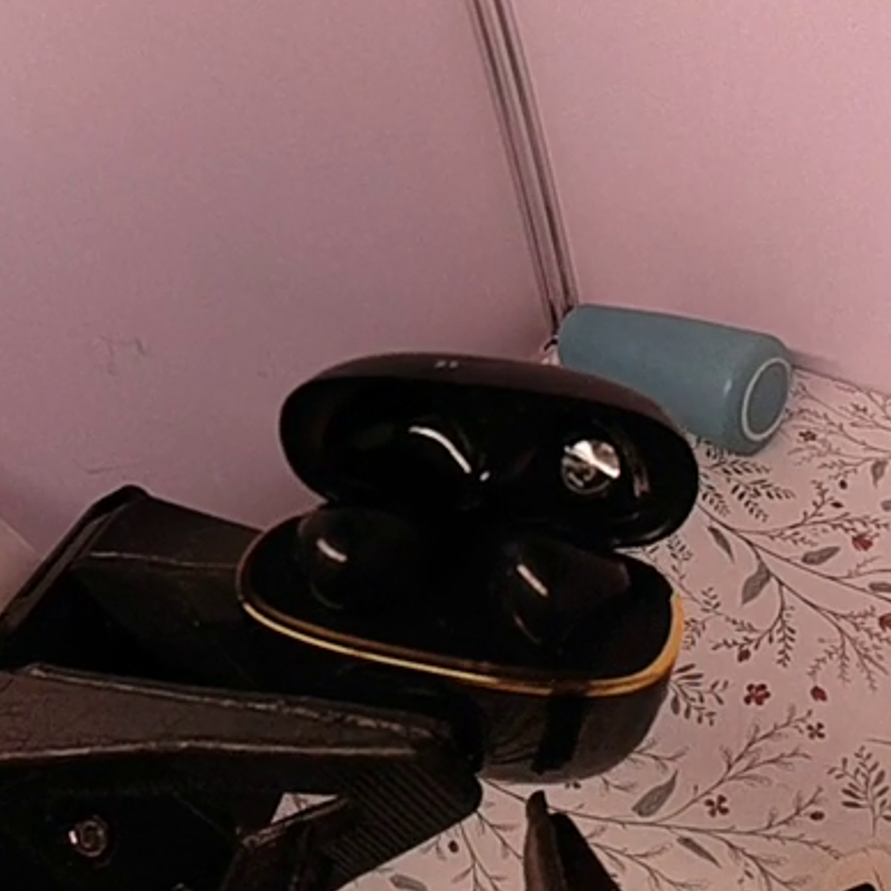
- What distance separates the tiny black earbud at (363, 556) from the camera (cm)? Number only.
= 8.7
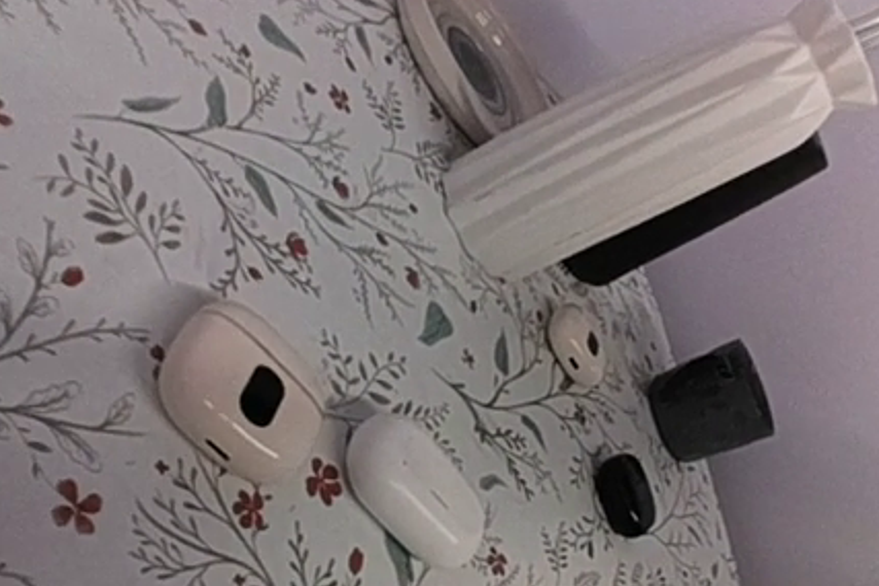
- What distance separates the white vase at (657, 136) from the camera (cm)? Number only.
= 33.7
